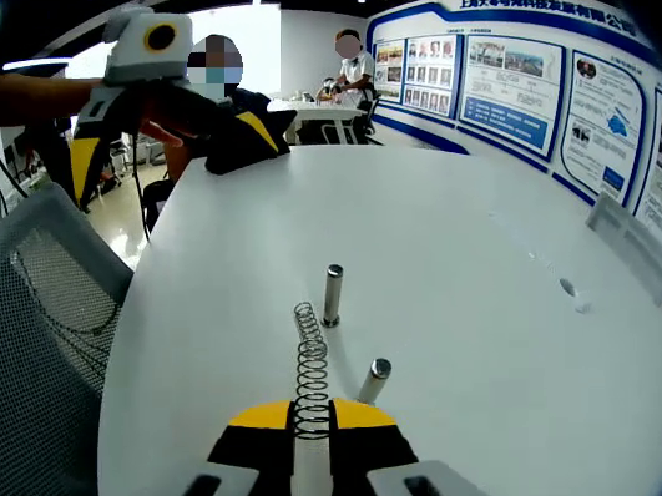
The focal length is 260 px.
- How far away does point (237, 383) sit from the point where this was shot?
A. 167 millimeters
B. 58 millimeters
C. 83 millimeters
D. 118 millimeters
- A. 167 millimeters
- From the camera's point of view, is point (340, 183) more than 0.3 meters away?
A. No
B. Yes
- B. Yes
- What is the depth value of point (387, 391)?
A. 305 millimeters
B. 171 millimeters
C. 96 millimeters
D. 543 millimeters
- B. 171 millimeters
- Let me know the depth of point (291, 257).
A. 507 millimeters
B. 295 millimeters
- B. 295 millimeters
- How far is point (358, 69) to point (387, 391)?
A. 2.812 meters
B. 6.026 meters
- A. 2.812 meters
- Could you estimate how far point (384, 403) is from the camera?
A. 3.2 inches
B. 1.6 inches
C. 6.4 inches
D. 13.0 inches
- C. 6.4 inches
